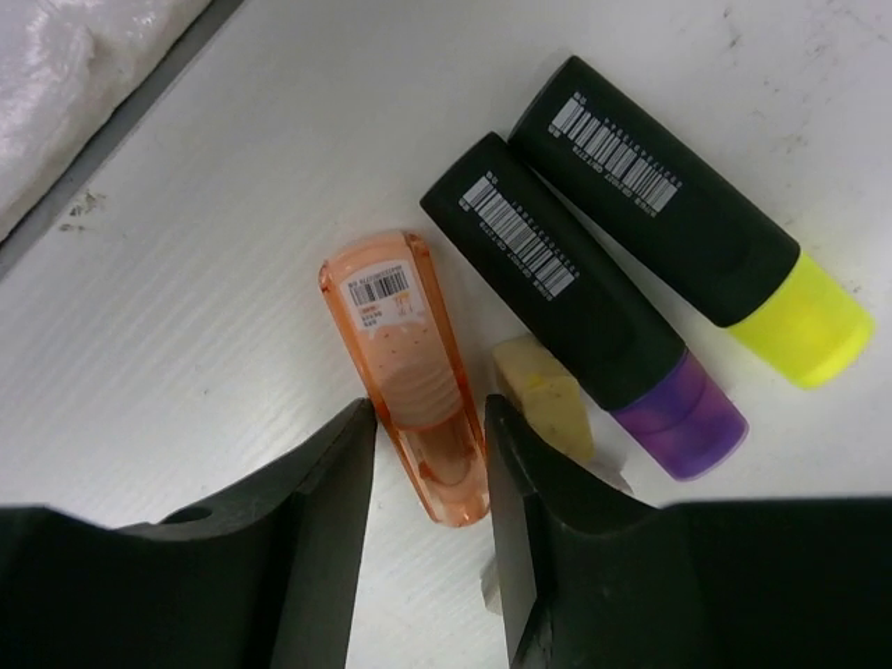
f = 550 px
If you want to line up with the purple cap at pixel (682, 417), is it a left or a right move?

right

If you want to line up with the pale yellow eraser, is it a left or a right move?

right

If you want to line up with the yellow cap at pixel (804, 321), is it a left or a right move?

right

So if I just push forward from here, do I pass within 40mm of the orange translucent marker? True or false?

true

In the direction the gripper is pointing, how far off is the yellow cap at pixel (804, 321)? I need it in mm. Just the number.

9

